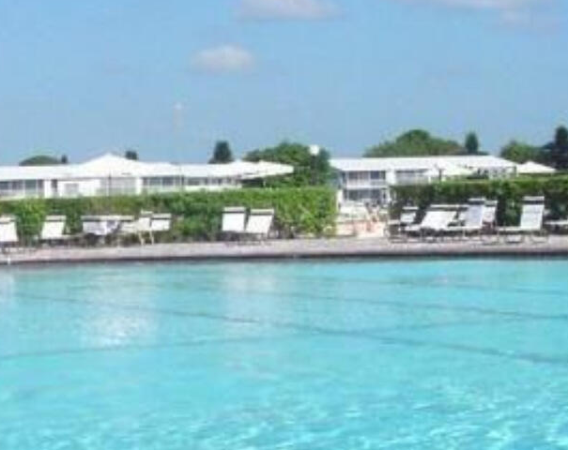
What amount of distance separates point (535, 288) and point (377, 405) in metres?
9.24

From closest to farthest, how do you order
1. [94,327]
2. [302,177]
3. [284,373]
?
[284,373] → [94,327] → [302,177]

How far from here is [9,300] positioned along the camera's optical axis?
67.3 feet

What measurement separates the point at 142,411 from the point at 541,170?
1749 inches

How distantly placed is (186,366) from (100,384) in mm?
1153

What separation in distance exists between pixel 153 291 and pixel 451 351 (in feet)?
27.3

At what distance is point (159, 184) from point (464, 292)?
43238 mm

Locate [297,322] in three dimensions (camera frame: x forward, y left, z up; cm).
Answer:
(1654, -14, -105)

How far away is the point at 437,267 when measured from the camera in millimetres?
24257

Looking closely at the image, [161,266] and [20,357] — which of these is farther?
[161,266]

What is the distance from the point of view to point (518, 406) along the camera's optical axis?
10.7 m

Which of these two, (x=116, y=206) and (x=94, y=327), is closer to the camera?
(x=94, y=327)

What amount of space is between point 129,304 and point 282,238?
1391cm

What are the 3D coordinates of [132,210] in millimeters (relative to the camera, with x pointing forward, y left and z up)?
(32725, 3227, 311)

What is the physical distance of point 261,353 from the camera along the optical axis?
14011 mm

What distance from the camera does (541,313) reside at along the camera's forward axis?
54.9 ft

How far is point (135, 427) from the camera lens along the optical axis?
10396mm

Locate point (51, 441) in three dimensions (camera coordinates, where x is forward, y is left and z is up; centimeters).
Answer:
(1002, 153, -142)

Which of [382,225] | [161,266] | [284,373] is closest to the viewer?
[284,373]

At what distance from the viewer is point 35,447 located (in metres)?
9.84

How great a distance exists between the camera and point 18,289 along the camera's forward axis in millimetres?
22378

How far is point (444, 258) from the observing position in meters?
25.7

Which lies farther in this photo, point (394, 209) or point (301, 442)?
point (394, 209)
